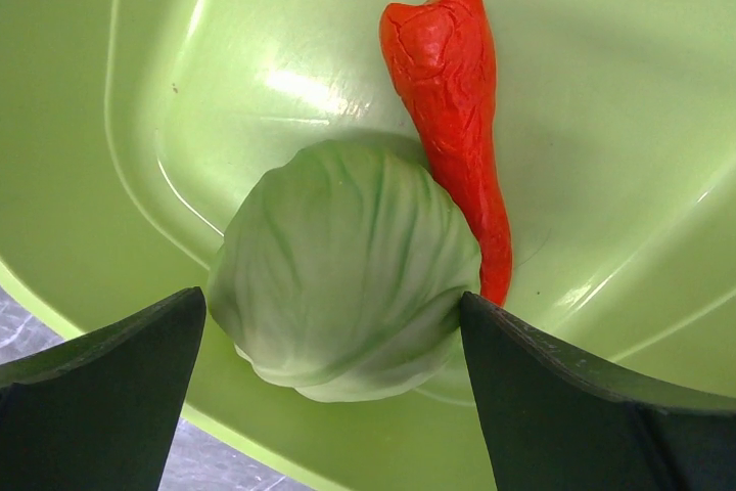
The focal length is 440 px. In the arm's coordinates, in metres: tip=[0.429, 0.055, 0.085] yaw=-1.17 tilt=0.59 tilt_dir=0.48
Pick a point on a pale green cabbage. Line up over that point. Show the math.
Pale green cabbage: pixel (347, 281)
Where the gripper would land: (331, 300)
Gap right in the picture ≈ 0.006 m
Gap up in the picture ≈ 0.012 m
Picture right, in the arm's axes = (cos(yaw), sin(yaw)) = (cos(-1.17), sin(-1.17)) = (0.390, -0.921)
Picture up, in the arm's axes = (-sin(yaw), cos(yaw)) = (0.921, 0.390)
Move = gap right × picture right + gap up × picture up = 0.006 × (0.390, -0.921) + 0.012 × (0.921, 0.390) = (0.013, -0.001) m
Goal = tip + move = (0.429, 0.055) + (0.013, -0.001) = (0.442, 0.054) m
Length of the move = √(0.013² + (-0.001)²) = 0.013 m
Lined up before the move (within 0.02 m)? 0.013 < 0.02, so yes
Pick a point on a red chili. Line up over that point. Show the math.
Red chili: pixel (454, 133)
Where the gripper would land: (331, 300)
Gap right in the picture ≈ 0.041 m
Gap up in the picture ≈ 0.054 m
Picture right, in the arm's axes = (cos(yaw), sin(yaw)) = (cos(-1.17), sin(-1.17)) = (0.390, -0.921)
Picture up, in the arm's axes = (-sin(yaw), cos(yaw)) = (0.921, 0.390)
Move = gap right × picture right + gap up × picture up = 0.041 × (0.390, -0.921) + 0.054 × (0.921, 0.390) = (0.066, -0.017) m
Goal = tip + move = (0.429, 0.055) + (0.066, -0.017) = (0.495, 0.038) m
Length of the move = √(0.066² + (-0.017)²) = 0.068 m
Lined up before the move (within 0.02 m)? 0.068 ≥ 0.02, so no
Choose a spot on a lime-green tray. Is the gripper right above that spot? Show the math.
Lime-green tray: pixel (633, 153)
Where the gripper would land: (331, 300)
Gap right in the picture ≈ 0.124 m
Gap up in the picture ≈ 0.045 m
Picture right, in the arm's axes = (cos(yaw), sin(yaw)) = (cos(-1.17), sin(-1.17)) = (0.390, -0.921)
Picture up, in the arm's axes = (-sin(yaw), cos(yaw)) = (0.921, 0.390)
Move = gap right × picture right + gap up × picture up = 0.124 × (0.390, -0.921) + 0.045 × (0.921, 0.390) = (0.090, -0.097) m
Goal = tip + move = (0.429, 0.055) + (0.090, -0.097) = (0.519, -0.042) m
Length of the move = √(0.090² + (-0.097)²) = 0.132 m
Lined up (within 0.02 m)? 0.132 ≥ 0.02, so no
